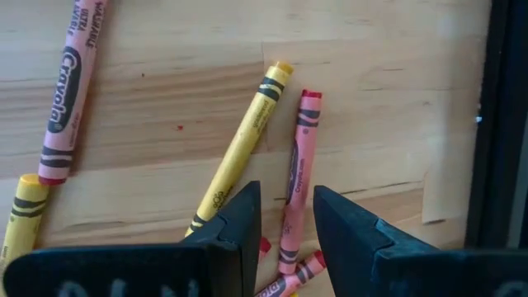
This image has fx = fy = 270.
> For the red-pink crayon at pixel 77,58 to have a larger x coordinate than the pink-red crayon at pixel 285,285, which way must the x-axis increase across the image: left or right?
left
> If this image were split down the middle into two tiles, which tile would lack the red-pink crayon at pixel 77,58, left or right?
right
> Plotting raw top-origin pixel (x, y) centers on a standard y-up chart, which point sits nearer the chart's bottom, the yellow crayon at pixel 266,97 or the pink-red crayon at pixel 285,285?
the yellow crayon
